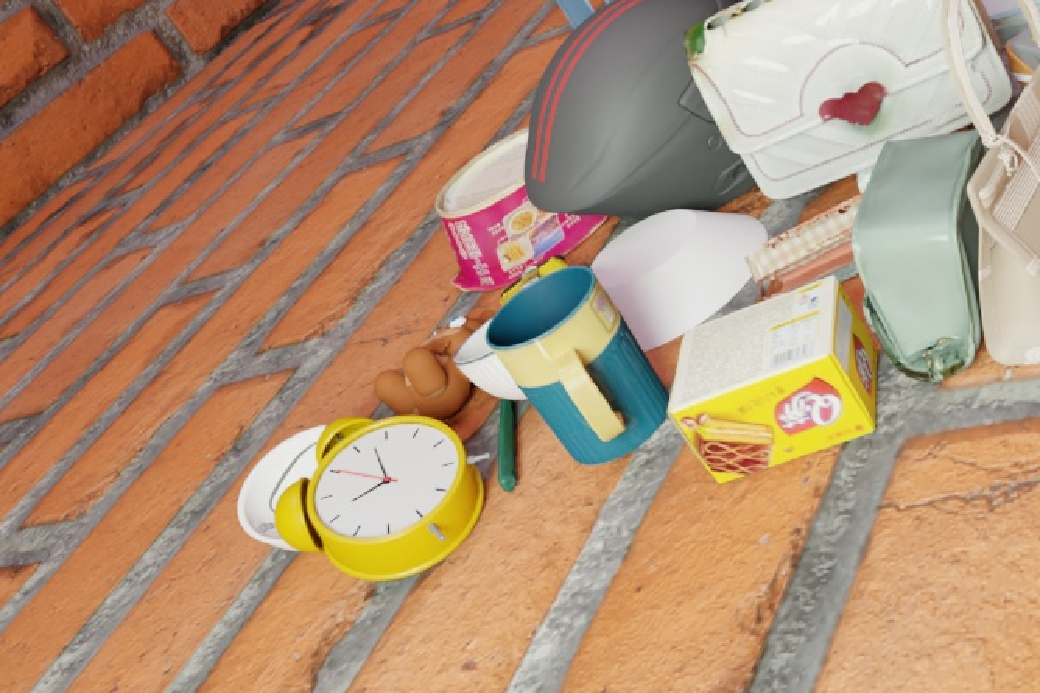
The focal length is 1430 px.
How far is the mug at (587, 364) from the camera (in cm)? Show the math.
Edge pixels: (525, 284), (633, 450)
Actual size ≈ 12.7 cm
Size in the image = √((633 - 525)² + (450 - 284)²) = 198 px
Distance from the camera = focal length · actual size / size in the image = 1430 · 12.7 / 198 = 91.7 cm
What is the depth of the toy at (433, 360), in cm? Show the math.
Edge pixels: (378, 399), (484, 319)
Actual size ≈ 10.3 cm
Size in the image = √((484 - 378)² + (399 - 319)²) = 133 px
Distance from the camera = focal length · actual size / size in the image = 1430 · 10.3 / 133 = 110.7 cm
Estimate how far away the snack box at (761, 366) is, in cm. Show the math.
Edge pixels: (671, 419), (877, 341)
Actual size ≈ 13.0 cm
Size in the image = √((877 - 671)² + (419 - 341)²) = 220 px
Distance from the camera = focal length · actual size / size in the image = 1430 · 13.0 / 220 = 84.5 cm
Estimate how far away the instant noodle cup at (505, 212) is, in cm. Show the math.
Edge pixels: (526, 129), (461, 289)
Actual size ≈ 15.7 cm
Size in the image = √((526 - 461)² + (289 - 129)²) = 173 px
Distance from the camera = focal length · actual size / size in the image = 1430 · 15.7 / 173 = 129.8 cm
